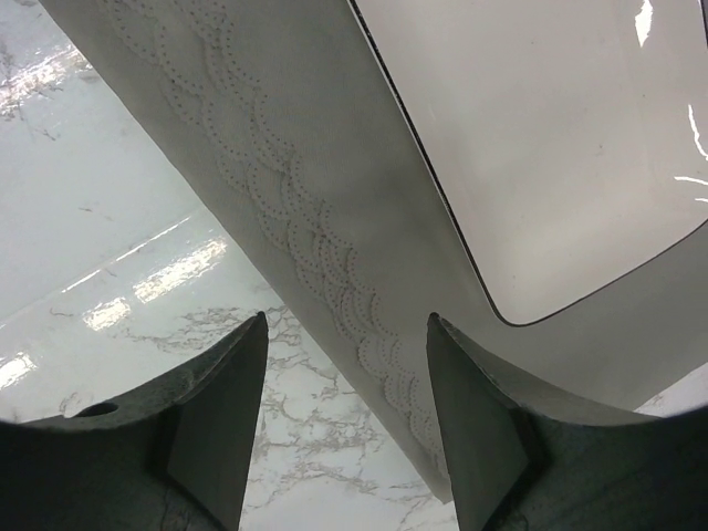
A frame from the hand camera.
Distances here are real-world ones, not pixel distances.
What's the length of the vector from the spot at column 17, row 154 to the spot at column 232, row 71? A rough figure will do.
11 cm or so.
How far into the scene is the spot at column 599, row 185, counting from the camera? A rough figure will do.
About 25 cm.
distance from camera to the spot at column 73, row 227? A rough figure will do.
Roughly 22 cm.
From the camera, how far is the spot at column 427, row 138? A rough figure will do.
That's 22 cm.
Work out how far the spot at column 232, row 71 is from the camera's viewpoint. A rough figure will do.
20 cm, roughly.
